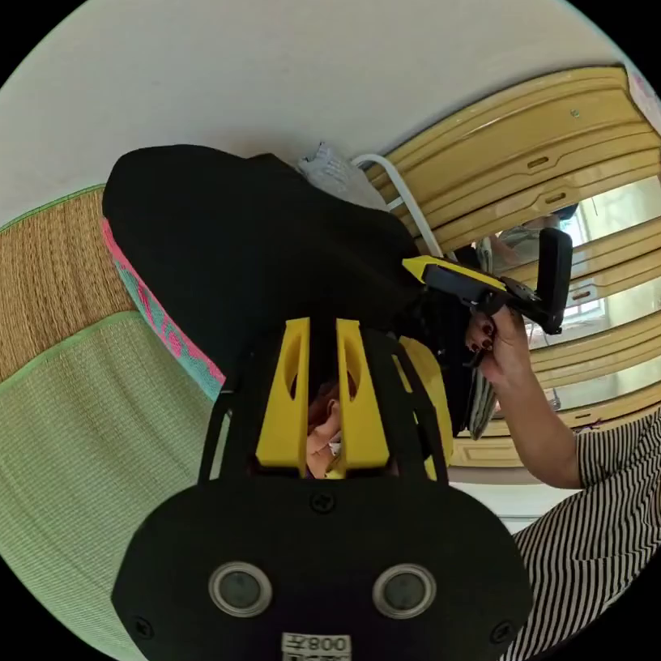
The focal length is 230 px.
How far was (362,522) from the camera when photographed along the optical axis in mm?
43

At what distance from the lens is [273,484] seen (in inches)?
1.99

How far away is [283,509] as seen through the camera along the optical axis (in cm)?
4.5

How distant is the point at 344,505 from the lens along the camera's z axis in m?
0.047

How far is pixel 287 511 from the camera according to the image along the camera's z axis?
45 millimetres
